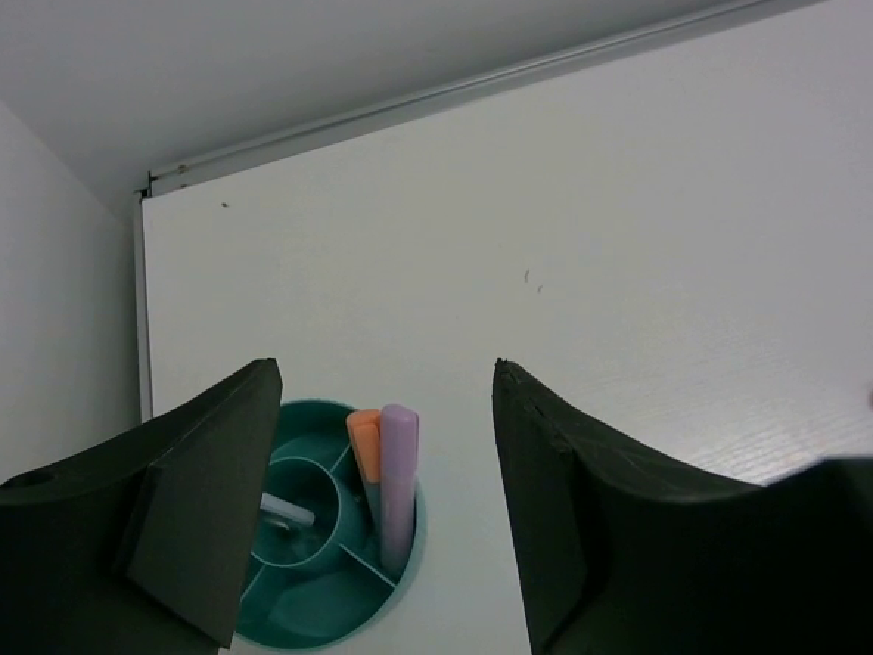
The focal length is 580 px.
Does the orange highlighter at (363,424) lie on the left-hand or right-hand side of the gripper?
Left
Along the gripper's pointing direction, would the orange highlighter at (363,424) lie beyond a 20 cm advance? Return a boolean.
False
